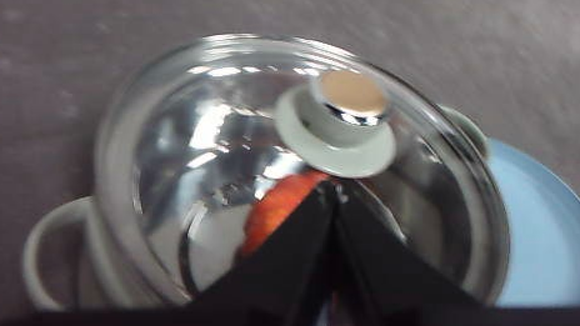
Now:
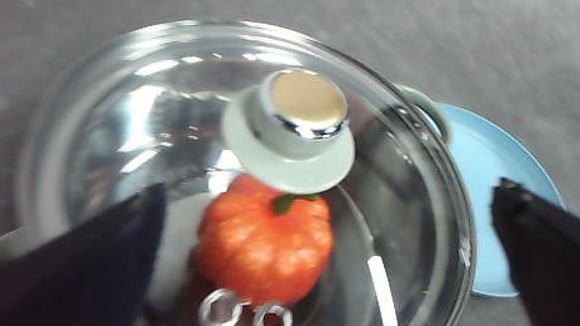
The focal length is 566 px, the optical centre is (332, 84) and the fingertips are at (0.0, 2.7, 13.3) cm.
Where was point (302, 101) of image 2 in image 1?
[347, 94]
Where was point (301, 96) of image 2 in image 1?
[347, 90]
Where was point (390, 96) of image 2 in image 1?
[429, 111]
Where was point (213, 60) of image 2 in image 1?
[268, 72]
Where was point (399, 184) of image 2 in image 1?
[434, 192]
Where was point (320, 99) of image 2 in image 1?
[364, 94]
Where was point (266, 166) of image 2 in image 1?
[314, 151]
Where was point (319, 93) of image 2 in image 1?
[363, 89]
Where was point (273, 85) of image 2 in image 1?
[323, 79]
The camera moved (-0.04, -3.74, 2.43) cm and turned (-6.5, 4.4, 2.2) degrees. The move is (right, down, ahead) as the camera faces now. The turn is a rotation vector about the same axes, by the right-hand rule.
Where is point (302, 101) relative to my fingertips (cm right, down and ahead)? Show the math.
In image 1: (347, 94)
Lens distortion: small
Without the rotation = (347, 94) rotated by (6.5, -4.4, -2.2) degrees = (303, 30)
Disparity in y = 30 − 101 = -71 px
Pixels from centre = 30 − 84 = -54 px
Depth = (focal length × move down − pixels from centre × move ahead) / disparity = (566 × (-3.74) − (-54) × 2.43) / (-71) = (-2116.84 − (-131.22)) / (-71) = -1985.62 / (-71) = 28.0 cm
Right of the camera = (x − centre x) × depth / focal length = (302 − 332) × 28.0 / 566 = -1.5 cm
Down from the camera = (y − centre y) × depth / focal length = (101 − 84) × 28.0 / 566 = 0.8 cm
Offset = (right, down, depth) − fingertips = (-1.5, 0.8, 28.0) − (0.0, 2.7, 13.3) = (-1.5, -1.9, 14.7) cm
Between the fingers? no
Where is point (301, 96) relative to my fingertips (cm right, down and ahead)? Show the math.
In image 1: (347, 90)
Lens distortion: small
Without the rotation = (347, 90) rotated by (6.5, -4.4, -2.2) degrees = (302, 26)
Disparity in y = 26 − 96 = -70 px
Pixels from centre = 26 − 84 = -58 px
Depth = (focal length × move down − pixels from centre × move ahead) / disparity = (566 × (-3.74) − (-58) × 2.43) / (-70) = (-2116.84 − (-140.94)) / (-70) = -1975.9 / (-70) = 28.2 cm
Right of the camera = (x − centre x) × depth / focal length = (301 − 332) × 28.2 / 566 = -1.5 cm
Down from the camera = (y − centre y) × depth / focal length = (96 − 84) × 28.2 / 566 = 0.6 cm
Offset = (right, down, depth) − fingertips = (-1.5, 0.6, 28.2) − (0.0, 2.7, 13.3) = (-1.5, -2.1, 14.9) cm
Between the fingers? no
